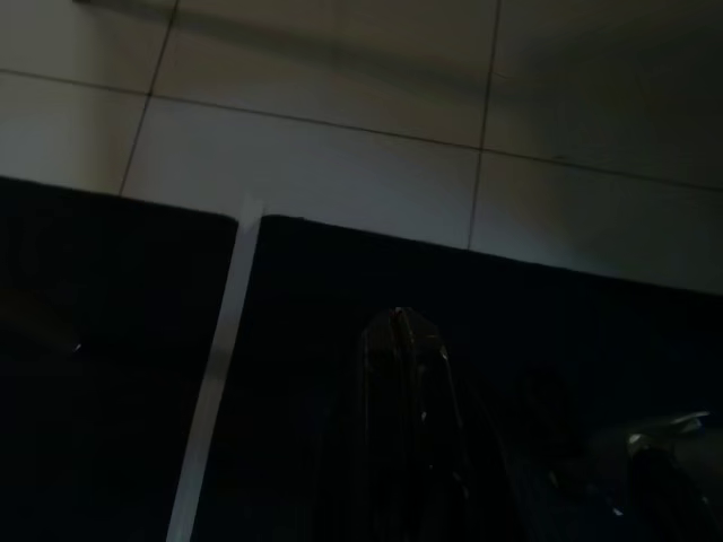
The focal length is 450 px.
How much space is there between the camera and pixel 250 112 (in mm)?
786

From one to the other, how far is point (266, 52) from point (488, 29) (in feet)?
1.357

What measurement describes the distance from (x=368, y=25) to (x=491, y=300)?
0.552 metres

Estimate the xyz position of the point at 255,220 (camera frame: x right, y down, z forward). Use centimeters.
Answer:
(-17.7, -8.0, 73.3)

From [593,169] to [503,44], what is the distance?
0.935ft

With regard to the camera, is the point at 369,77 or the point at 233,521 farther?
the point at 369,77

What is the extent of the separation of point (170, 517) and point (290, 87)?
0.708 m

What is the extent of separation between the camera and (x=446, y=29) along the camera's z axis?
0.839 m

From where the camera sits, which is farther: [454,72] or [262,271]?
[454,72]

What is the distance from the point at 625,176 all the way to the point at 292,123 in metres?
0.602

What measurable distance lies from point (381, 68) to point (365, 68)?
2.9 centimetres

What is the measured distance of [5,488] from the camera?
24.73 inches

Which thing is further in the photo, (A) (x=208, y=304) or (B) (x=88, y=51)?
(B) (x=88, y=51)

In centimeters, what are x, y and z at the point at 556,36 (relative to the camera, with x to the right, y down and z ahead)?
(35.7, -43.8, 84.8)

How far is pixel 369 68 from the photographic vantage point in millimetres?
820

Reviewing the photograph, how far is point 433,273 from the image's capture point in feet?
2.372

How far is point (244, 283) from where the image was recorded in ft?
2.317

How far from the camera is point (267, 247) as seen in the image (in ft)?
2.365

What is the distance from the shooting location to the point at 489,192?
0.769 metres

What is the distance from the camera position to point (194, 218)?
2.399 ft

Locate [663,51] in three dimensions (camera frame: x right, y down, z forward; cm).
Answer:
(56.5, -41.5, 86.0)
